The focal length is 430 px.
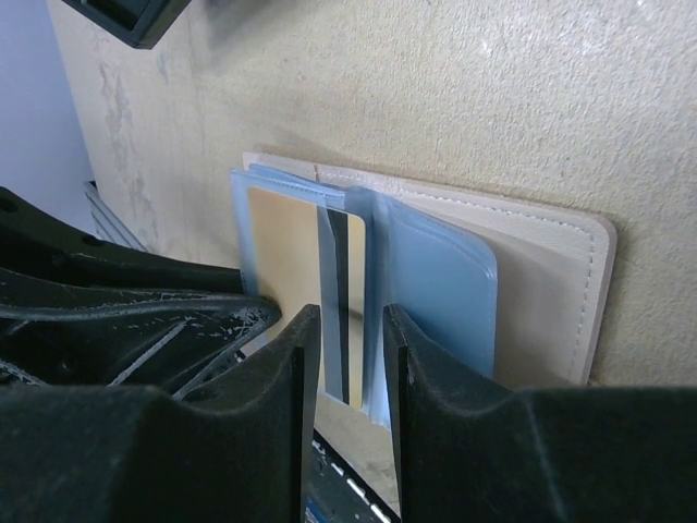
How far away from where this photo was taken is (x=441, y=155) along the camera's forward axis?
0.12m

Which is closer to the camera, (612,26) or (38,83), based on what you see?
(612,26)

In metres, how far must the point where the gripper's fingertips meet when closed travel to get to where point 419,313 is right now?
0.03

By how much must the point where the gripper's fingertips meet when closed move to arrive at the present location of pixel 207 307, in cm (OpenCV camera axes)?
(-5.7, 0.0, 1.7)

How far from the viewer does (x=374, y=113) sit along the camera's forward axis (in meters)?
0.13

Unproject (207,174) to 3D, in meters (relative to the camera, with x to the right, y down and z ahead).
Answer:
(-0.087, -0.054, 0.251)

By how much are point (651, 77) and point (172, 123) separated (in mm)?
265

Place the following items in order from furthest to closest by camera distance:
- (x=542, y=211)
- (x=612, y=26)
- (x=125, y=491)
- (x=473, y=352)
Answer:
(x=473, y=352)
(x=542, y=211)
(x=612, y=26)
(x=125, y=491)

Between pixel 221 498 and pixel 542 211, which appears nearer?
pixel 221 498

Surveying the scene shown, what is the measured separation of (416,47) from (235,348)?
13.3cm

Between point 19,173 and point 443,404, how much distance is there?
656 mm

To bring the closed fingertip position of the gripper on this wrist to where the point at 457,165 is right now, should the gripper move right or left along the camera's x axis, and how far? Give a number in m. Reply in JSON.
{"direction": "right", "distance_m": 0.029}

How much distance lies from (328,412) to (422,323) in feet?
0.36

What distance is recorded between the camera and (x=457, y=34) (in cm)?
10.3

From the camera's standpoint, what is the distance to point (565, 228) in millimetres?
95

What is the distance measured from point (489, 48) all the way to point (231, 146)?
0.15 metres

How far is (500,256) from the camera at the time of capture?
11.2 cm

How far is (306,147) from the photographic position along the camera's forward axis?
0.17 m

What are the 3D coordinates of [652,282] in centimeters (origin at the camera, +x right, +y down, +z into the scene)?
(6.1, 0.3, 8.6)

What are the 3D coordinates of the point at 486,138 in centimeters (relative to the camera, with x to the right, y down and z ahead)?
(3.2, -3.2, 10.6)

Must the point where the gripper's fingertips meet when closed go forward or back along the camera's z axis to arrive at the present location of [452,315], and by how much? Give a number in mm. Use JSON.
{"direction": "back", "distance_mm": 25}

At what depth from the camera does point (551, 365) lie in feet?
0.36

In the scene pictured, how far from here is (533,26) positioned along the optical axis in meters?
0.09

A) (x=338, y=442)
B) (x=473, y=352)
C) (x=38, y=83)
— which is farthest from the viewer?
(x=38, y=83)

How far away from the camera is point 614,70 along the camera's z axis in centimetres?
8.0

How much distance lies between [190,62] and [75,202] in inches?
18.59

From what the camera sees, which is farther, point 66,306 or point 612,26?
point 66,306
